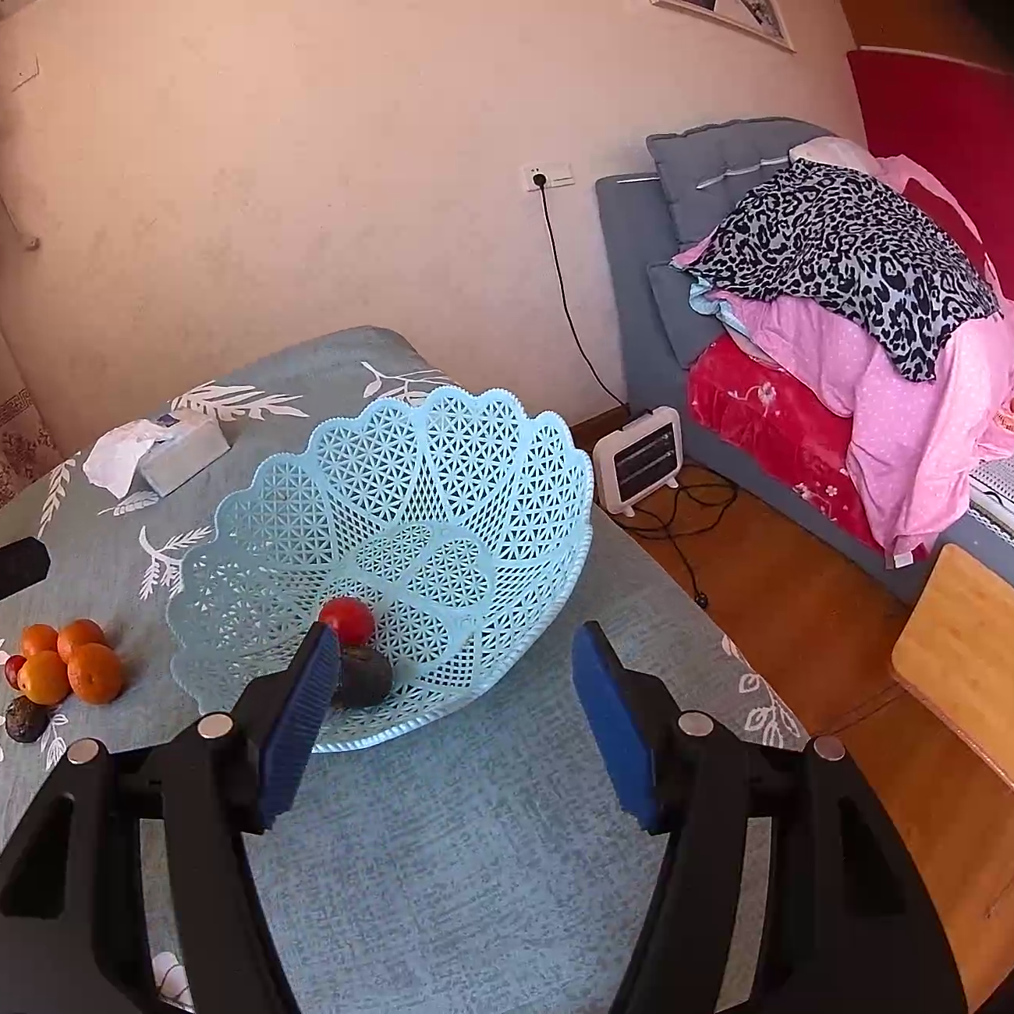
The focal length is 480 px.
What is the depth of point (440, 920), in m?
0.117
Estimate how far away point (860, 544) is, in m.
0.848
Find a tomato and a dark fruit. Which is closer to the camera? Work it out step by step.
Tomato: at (345, 614), depth ~ 21.7 cm
Dark fruit: at (363, 667), depth ~ 18.7 cm
Compare the depths: 18.7 < 21.7
Answer: dark fruit
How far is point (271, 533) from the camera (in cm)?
28.1
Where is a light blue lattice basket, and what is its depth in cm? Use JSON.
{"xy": [445, 512], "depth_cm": 28.0}
